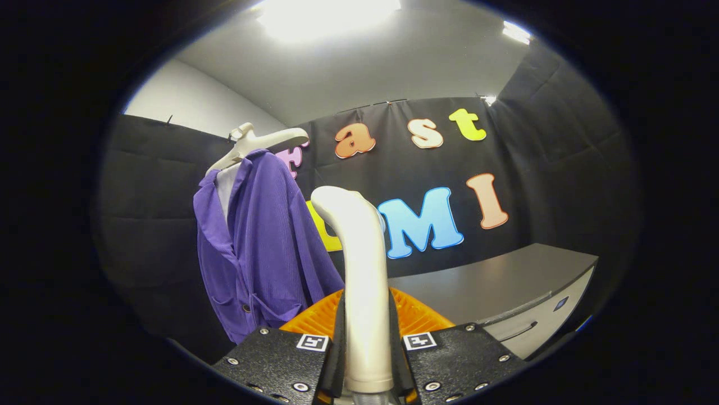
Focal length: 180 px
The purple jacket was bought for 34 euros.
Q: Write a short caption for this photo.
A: Purple jacket and colourful letters against black curtains
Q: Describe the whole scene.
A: A gripper holds a curved, off-white, tube-shaped object in front of a room hung with black curtains. A purple jacket hangs on a pale hanger to the left, and a grey cabinet stands to the right. Large colourful letters are fixed to the black curtain at the back.
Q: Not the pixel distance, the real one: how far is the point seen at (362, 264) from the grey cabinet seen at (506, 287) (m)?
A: 0.350 m
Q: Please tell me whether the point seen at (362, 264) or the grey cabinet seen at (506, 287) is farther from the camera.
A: the grey cabinet
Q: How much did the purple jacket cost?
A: 34 euros
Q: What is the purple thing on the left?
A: A jacket on a hanger
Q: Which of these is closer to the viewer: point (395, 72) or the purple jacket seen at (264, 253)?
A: the purple jacket seen at (264, 253)
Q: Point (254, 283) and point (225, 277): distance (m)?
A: 0.120 m
